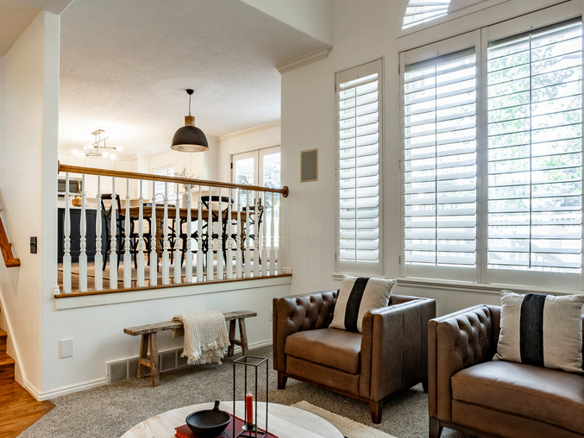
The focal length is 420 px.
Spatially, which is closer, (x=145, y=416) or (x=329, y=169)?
(x=145, y=416)

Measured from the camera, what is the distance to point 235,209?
474 centimetres

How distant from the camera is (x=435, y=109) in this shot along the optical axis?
3.71 metres

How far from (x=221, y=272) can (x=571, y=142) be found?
310cm

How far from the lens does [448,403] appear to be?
7.49 ft

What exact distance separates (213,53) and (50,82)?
77.8 inches

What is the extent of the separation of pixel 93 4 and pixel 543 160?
381 centimetres

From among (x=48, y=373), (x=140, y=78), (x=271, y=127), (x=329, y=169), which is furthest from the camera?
(x=271, y=127)

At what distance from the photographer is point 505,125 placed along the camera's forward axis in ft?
10.8

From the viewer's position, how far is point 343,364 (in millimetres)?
2738

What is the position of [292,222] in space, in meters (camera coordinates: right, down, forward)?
(0.00, 0.05, 4.84)

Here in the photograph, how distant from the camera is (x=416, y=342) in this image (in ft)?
9.66

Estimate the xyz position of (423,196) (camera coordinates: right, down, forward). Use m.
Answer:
(1.17, -0.19, 3.74)

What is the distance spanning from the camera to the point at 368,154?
13.6ft

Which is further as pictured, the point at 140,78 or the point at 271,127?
the point at 271,127

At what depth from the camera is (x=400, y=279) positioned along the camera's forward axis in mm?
3828

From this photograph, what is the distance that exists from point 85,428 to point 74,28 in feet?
11.6

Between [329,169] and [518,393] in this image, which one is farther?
[329,169]

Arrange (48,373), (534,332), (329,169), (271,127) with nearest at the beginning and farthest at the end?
(534,332), (48,373), (329,169), (271,127)

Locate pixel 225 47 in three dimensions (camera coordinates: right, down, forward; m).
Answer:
(-0.70, -1.79, 4.53)

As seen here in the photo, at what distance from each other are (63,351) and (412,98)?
3.58 metres

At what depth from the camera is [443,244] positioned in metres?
3.59

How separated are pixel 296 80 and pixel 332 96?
63cm
